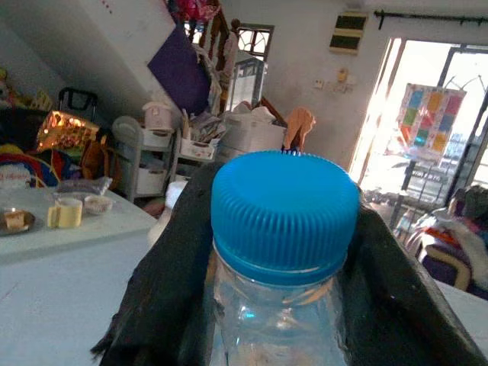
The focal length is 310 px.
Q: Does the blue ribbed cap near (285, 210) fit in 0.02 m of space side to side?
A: no
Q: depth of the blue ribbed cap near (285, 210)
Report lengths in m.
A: 0.060 m
